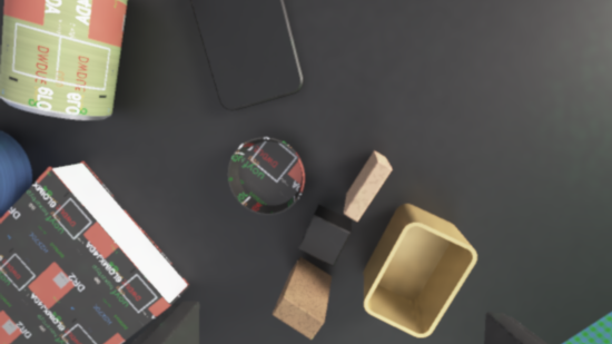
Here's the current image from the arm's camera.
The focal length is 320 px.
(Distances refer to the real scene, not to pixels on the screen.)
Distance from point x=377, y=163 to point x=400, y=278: 5.2 in
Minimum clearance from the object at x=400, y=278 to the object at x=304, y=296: 1.2 in
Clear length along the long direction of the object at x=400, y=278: 3.1 in
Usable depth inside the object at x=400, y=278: 1.8 in
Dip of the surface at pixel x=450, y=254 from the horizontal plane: 88°
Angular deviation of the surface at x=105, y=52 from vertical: 3°
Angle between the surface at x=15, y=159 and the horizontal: 75°
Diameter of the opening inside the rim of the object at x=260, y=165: 2.6 in
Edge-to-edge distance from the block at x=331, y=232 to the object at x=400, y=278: 1.2 in
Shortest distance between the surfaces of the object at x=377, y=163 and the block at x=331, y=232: 0.8 in
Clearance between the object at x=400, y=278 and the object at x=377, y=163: 1.3 in
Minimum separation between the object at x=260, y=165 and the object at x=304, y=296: 2.0 in
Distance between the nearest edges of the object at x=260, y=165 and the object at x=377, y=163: 1.5 in
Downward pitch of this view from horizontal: 76°
